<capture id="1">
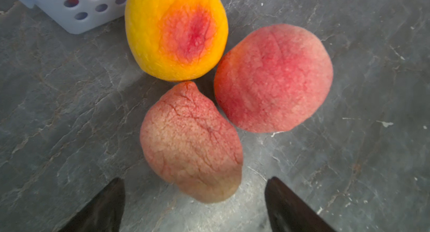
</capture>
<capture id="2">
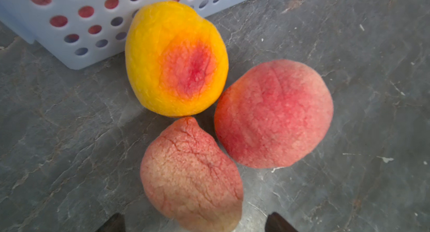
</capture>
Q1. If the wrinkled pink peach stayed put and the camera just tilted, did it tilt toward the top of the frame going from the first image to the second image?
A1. yes

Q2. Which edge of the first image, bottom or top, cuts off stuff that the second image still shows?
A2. top

